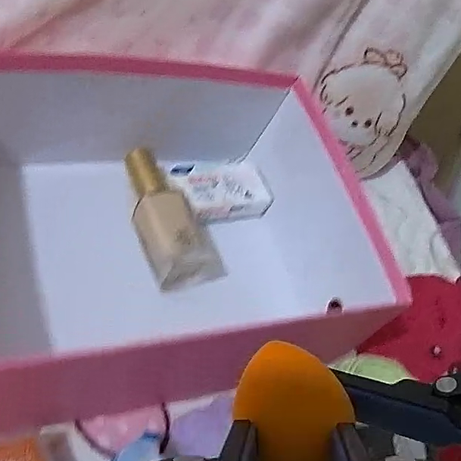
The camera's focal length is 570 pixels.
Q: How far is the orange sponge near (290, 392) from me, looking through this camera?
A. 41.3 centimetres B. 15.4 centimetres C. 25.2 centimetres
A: B
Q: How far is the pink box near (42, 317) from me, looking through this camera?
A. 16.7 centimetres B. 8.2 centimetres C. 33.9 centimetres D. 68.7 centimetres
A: C
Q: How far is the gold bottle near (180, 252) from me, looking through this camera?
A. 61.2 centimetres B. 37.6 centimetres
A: B
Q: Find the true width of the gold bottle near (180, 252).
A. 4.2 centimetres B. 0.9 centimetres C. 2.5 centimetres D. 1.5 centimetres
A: A
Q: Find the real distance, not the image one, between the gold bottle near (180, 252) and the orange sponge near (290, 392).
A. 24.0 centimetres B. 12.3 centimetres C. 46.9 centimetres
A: A
